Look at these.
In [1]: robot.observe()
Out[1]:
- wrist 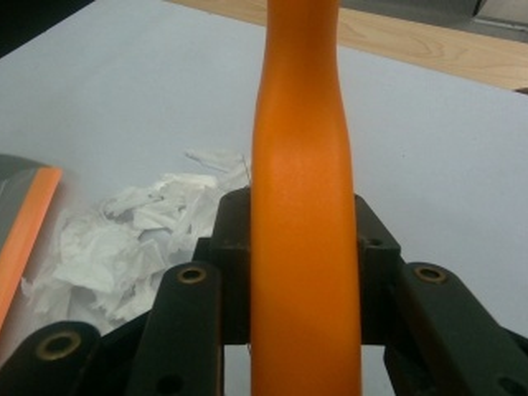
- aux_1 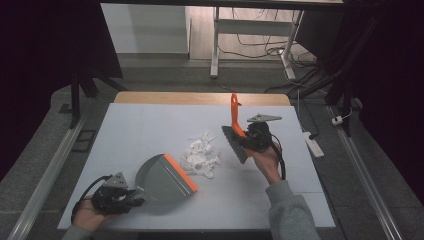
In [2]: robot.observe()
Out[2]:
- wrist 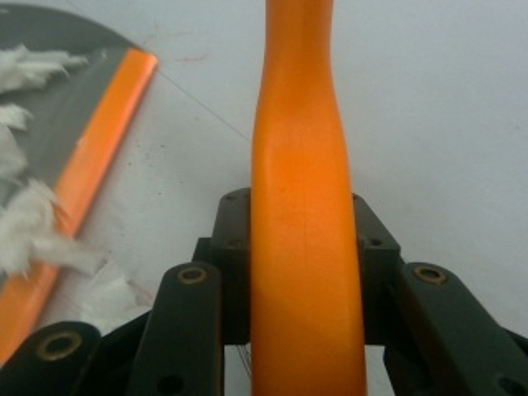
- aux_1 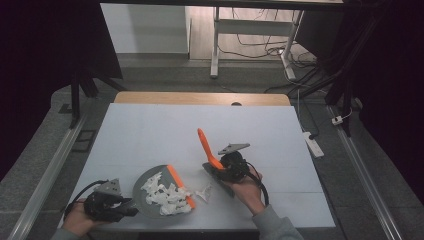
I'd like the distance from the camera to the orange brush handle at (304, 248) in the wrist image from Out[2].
Roughly 7.5 cm.
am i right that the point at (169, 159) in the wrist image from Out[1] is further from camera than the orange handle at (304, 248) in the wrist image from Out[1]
yes
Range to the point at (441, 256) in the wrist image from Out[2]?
Roughly 15.1 cm.
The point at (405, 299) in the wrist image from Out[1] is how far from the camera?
6.9 cm from the camera.
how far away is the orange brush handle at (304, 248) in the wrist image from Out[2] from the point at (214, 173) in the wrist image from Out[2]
That's roughly 11.2 cm.
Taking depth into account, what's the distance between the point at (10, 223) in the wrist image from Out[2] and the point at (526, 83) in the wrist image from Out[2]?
~25.6 cm
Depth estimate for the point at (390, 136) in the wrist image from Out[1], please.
Somewhere near 26.7 cm.
